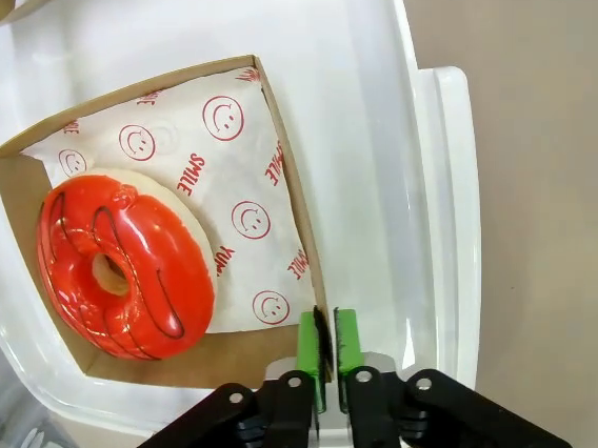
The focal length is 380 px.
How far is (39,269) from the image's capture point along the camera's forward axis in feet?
0.526

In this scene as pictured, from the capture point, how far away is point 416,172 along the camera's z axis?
0.502 ft

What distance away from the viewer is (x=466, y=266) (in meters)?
0.153

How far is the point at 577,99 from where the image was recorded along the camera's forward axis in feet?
0.474

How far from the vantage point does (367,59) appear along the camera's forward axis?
140mm

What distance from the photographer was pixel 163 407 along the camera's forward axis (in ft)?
0.657

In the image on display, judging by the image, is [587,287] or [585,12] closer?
[585,12]

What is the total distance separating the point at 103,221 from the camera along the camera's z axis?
0.475ft

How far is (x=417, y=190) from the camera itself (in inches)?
6.12

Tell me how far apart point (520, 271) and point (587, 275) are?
5.4 cm

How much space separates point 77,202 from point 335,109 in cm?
11.6

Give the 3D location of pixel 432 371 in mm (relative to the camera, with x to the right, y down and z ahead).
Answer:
(39, 43, 101)

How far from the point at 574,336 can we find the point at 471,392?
164mm

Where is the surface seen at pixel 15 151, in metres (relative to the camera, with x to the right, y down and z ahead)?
(-0.139, -0.036, 0.149)

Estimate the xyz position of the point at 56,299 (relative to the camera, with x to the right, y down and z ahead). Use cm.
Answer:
(-11.9, 3.7, 15.8)

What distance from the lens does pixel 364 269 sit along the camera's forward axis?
0.170 m

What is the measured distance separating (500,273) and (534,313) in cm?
4.1

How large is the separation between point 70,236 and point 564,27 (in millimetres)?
251

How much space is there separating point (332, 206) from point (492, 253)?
0.271ft
